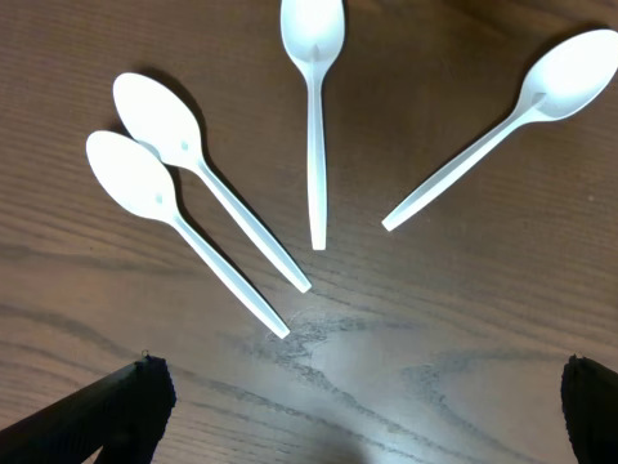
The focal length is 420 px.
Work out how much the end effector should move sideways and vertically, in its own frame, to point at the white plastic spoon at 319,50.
left by 2.4 cm and up by 6.0 cm
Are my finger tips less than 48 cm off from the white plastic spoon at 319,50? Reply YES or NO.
YES
